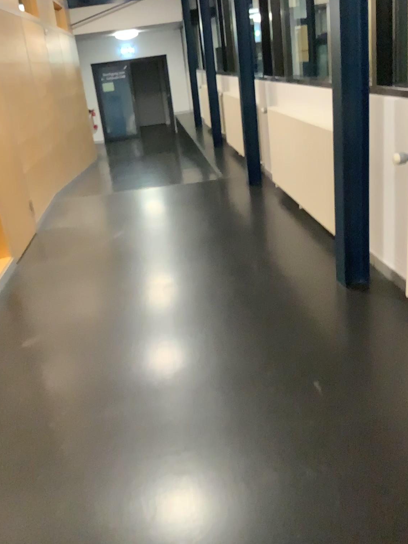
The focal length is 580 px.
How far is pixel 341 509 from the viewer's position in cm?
183

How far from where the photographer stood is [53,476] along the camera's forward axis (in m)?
2.15

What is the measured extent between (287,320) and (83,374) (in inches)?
44.6

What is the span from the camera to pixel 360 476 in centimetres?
196

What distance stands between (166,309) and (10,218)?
74.4 inches

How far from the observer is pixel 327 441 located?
2.14 metres

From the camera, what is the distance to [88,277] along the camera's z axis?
4.17 meters

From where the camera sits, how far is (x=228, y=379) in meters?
2.66

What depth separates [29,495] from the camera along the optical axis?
207 cm

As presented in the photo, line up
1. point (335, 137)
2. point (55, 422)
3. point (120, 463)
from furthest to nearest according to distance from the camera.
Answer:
point (335, 137) → point (55, 422) → point (120, 463)

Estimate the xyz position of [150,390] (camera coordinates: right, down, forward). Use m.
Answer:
(-0.25, 0.55, 2.64)

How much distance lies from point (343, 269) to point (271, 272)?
569 mm

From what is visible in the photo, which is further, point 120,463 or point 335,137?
point 335,137

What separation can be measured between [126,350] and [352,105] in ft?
5.85

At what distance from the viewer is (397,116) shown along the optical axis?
310 cm

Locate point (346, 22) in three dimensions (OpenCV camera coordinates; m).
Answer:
(0.75, -1.31, 3.05)

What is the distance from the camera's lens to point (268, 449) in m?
2.14

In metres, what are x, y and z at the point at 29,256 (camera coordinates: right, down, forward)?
(-1.47, -0.13, 4.84)

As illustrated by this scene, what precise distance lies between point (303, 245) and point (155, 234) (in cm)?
132

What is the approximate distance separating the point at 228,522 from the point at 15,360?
1700 millimetres

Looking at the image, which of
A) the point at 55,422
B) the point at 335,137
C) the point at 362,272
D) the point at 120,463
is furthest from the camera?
the point at 362,272

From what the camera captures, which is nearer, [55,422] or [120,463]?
[120,463]

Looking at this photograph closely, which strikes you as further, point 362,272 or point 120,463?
point 362,272
